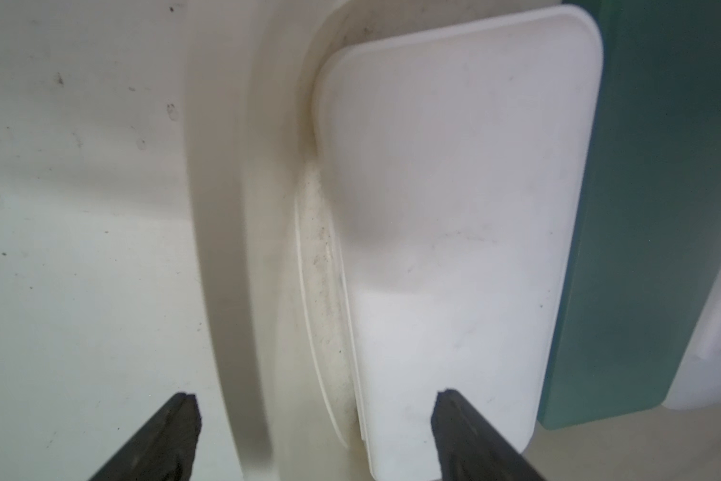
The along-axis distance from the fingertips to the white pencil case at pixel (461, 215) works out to forty-one millimetres.
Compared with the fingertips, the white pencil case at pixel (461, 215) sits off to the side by fifty millimetres right.
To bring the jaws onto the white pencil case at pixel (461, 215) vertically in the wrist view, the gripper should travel thirty-nine millimetres up.
